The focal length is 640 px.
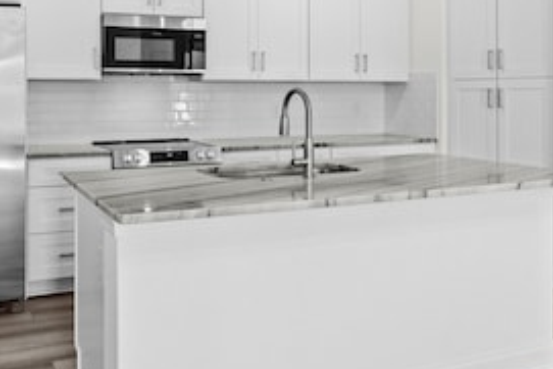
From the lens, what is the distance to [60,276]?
4.09 meters

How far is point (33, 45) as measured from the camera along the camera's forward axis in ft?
13.2

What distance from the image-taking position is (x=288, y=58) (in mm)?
5023

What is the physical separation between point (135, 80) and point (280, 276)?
273cm

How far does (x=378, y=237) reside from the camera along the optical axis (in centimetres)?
264

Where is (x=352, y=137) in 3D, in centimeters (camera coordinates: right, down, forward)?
(62, -41, 555)

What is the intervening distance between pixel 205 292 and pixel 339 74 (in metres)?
3.33

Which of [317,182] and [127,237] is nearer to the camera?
[127,237]

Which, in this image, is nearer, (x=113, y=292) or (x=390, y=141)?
(x=113, y=292)

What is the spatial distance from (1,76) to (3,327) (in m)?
1.39

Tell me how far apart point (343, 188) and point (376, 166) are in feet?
2.25

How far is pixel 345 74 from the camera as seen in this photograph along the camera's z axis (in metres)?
5.31

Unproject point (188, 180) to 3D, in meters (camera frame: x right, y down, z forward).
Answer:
(-0.35, -0.02, 2.55)

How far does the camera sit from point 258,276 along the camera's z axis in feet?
7.85

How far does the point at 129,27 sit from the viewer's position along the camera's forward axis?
431 centimetres

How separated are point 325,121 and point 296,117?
1.14ft

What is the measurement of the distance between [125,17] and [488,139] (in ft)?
9.19

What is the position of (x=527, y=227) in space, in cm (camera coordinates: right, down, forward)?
(108, 17, 304)

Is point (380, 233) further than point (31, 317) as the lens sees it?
No

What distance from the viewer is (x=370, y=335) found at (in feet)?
8.79

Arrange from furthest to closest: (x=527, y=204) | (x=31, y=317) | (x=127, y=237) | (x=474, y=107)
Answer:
(x=474, y=107) > (x=31, y=317) > (x=527, y=204) > (x=127, y=237)

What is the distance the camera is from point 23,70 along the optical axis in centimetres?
352

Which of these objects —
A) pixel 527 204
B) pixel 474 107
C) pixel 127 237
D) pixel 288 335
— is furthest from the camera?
pixel 474 107
